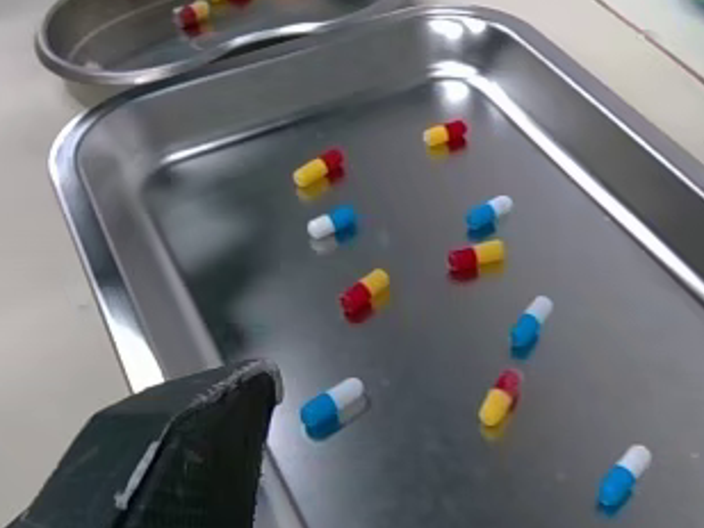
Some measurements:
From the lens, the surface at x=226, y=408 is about 8.7 cm away.
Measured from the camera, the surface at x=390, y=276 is 32.7 cm away.
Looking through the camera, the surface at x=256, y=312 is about 32.1 cm away.
